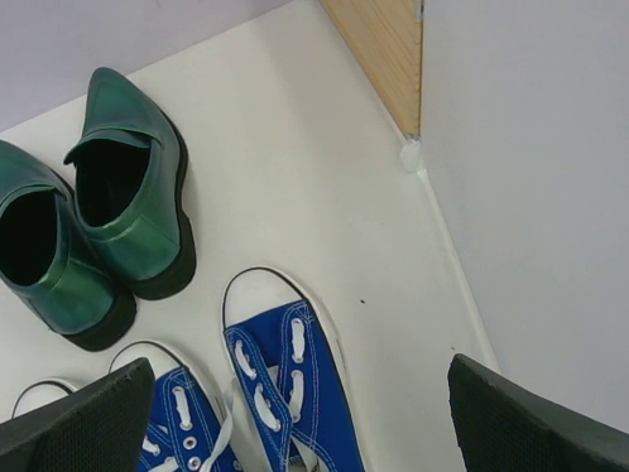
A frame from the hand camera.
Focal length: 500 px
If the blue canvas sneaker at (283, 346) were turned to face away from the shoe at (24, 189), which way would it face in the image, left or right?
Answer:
right
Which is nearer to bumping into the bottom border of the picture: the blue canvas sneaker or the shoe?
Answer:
the blue canvas sneaker
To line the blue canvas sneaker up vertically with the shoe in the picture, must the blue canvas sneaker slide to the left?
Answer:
yes
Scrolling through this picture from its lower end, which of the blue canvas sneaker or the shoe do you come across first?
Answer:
the blue canvas sneaker
